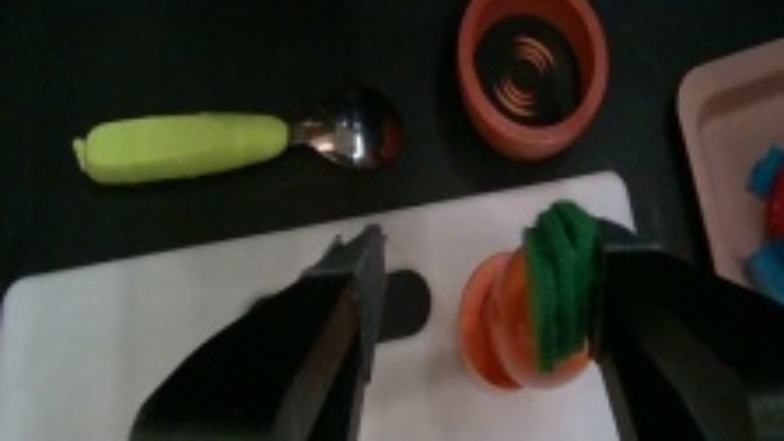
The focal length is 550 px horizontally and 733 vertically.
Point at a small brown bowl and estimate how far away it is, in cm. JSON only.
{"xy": [544, 82], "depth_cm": 26.0}
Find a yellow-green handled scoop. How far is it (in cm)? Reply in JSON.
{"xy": [358, 131], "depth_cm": 25.6}
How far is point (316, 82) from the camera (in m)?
0.266
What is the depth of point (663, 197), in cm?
26.1
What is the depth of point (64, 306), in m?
0.230
